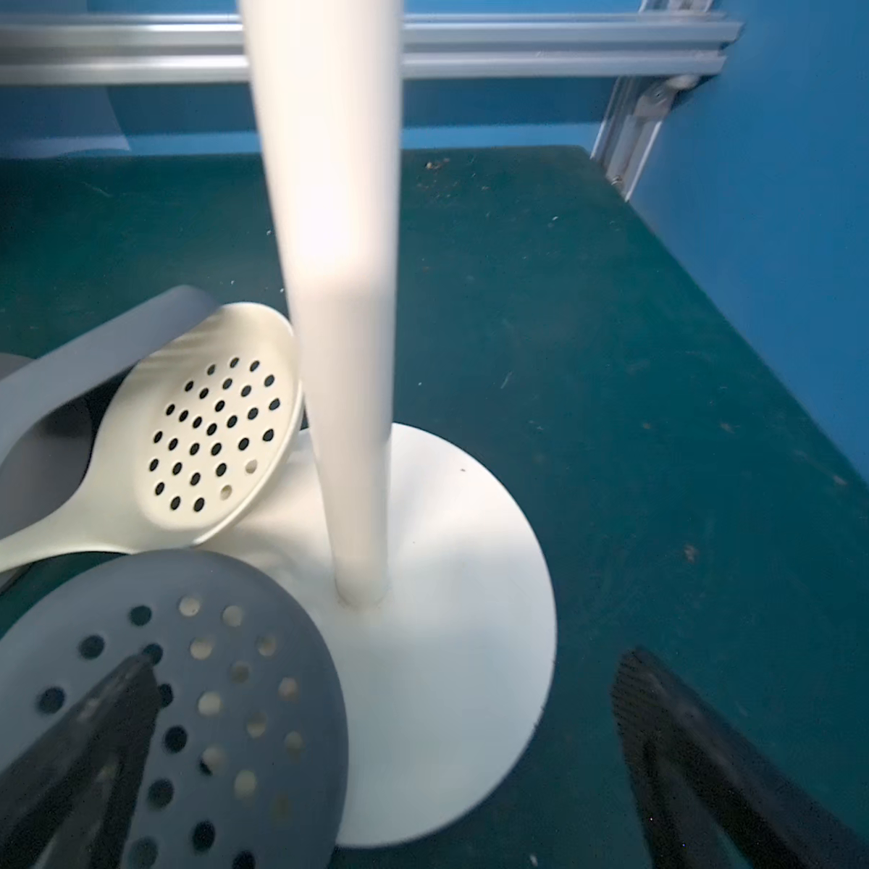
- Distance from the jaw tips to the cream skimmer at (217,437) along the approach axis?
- About 4.0 in.
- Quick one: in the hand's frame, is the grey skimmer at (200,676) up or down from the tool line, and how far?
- Down by 1.2 in.
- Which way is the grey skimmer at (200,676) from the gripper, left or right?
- Left.
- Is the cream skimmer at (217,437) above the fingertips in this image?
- Yes.
